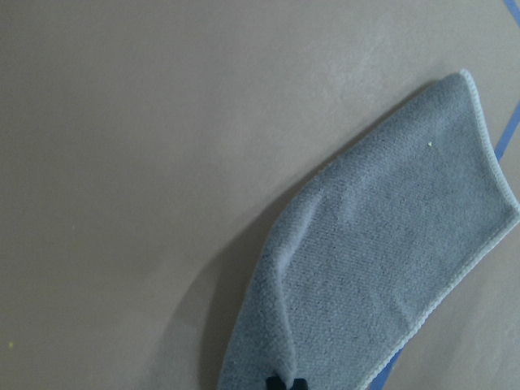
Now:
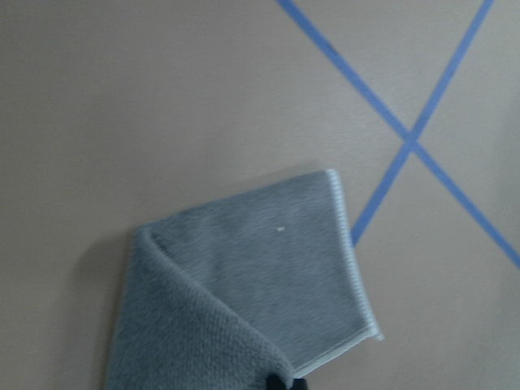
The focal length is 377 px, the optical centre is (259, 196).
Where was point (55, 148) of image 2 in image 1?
[264, 47]
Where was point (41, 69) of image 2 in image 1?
out of view
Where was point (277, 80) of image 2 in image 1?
out of view
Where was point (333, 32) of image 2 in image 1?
out of view
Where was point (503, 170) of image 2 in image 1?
out of view
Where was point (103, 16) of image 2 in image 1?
out of view
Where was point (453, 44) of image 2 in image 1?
out of view
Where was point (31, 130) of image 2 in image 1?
[244, 27]
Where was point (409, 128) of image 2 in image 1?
out of view
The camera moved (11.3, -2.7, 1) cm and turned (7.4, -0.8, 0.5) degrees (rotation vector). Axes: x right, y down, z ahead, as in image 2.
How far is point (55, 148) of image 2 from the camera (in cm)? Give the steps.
In image 1: (264, 47)
Lens distortion: small
Without the rotation = (264, 47) rotated by (-7.4, 0.8, -0.5) degrees = (268, 101)
Shift in x = 268 − 55 = 213 px
Pixels from centre = 268 − 259 = 9 px
Depth = (focal length × move right − pixels from centre × move ahead) / shift = (377 × 11.3 − 9 × 1) / 213 = (4260.1 − 9) / 213 = 4251.1 / 213 = 20.0 cm
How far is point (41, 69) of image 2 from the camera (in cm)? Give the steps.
In image 1: out of view, so can't triangulate
Estimated depth ≈ 19.9 cm
